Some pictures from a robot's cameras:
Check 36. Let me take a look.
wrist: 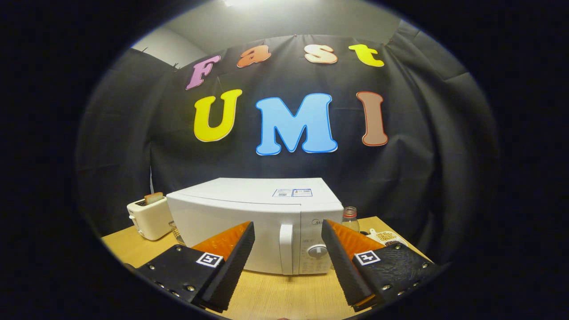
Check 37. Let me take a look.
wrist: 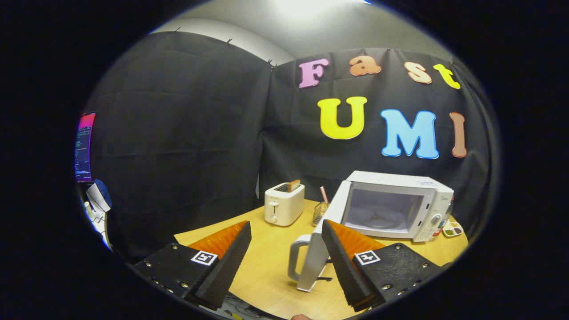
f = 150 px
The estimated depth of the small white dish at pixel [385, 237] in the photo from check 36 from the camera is 36 centimetres.
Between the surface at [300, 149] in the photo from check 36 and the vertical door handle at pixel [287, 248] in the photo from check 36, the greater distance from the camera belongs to the surface at [300, 149] in the photo from check 36.
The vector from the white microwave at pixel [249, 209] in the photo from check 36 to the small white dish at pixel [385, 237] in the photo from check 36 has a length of 47 centimetres.
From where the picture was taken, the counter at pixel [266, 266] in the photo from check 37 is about 31 centimetres away.
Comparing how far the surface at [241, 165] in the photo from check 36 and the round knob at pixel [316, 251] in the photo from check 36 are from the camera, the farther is the surface at [241, 165] in the photo from check 36.
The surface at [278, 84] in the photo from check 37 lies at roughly 106 centimetres from the camera.
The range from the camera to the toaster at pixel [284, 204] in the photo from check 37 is 53 centimetres.
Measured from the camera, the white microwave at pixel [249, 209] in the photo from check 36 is 22 centimetres away.
